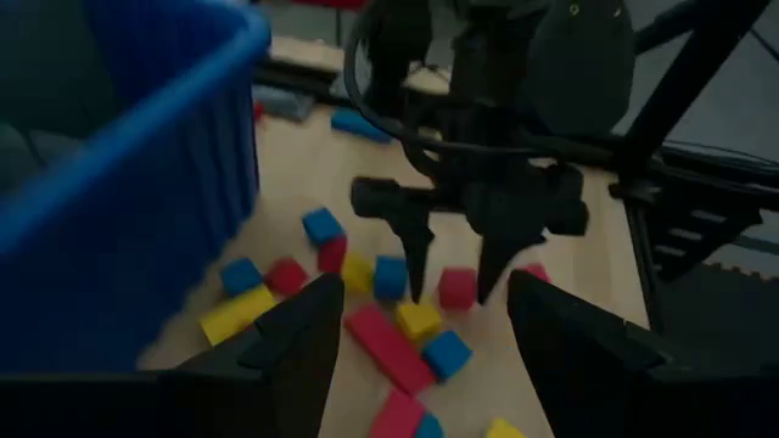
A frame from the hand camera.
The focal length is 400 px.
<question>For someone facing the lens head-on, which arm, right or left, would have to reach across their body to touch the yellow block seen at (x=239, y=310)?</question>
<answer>left</answer>
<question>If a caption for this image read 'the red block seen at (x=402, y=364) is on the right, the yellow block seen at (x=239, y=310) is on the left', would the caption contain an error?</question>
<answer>no</answer>
